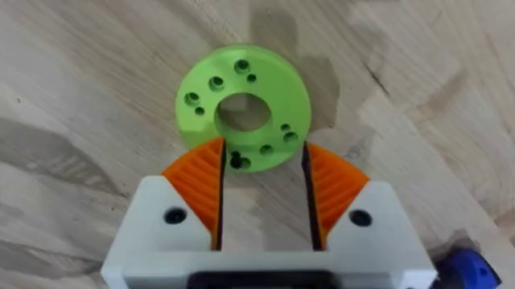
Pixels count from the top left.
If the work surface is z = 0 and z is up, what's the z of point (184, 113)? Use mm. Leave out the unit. 19
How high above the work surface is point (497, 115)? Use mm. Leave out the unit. 0
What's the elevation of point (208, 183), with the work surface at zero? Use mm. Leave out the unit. 83
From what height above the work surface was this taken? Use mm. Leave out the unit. 190
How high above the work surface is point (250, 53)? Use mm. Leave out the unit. 19
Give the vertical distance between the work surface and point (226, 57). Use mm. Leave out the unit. 19
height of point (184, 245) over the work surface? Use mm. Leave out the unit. 121
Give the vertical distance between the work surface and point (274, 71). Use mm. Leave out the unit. 20
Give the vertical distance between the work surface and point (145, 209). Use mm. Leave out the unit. 103
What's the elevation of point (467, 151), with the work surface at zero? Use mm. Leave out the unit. 0
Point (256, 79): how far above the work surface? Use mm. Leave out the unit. 20
